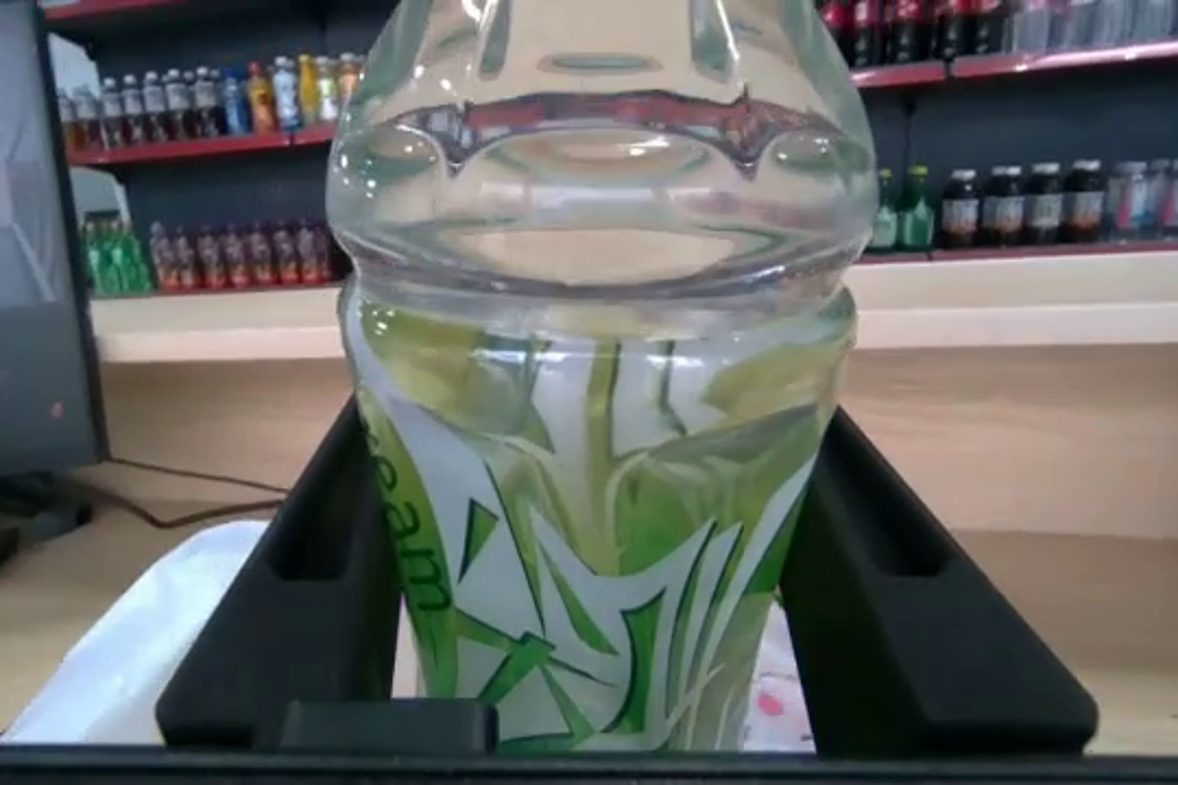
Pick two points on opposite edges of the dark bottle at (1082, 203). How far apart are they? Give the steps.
Real size ~ 18.1 cm
Endpoints: (1081, 241), (1085, 161)
Size in pixels = sqrt((1085 - 1081)**2 + (241 - 161)**2) = 80 px
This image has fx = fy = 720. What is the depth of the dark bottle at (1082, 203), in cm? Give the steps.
Depth = focal length * real size / size in pixels = 720 * 18.1 / 80 = 162.9 cm
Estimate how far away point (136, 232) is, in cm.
207.0
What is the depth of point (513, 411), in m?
0.074
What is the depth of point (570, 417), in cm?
7.3
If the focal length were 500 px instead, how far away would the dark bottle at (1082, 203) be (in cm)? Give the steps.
Depth = focal length * real size / size in pixels = 500 * 18.1 / 80 = 113.1 cm
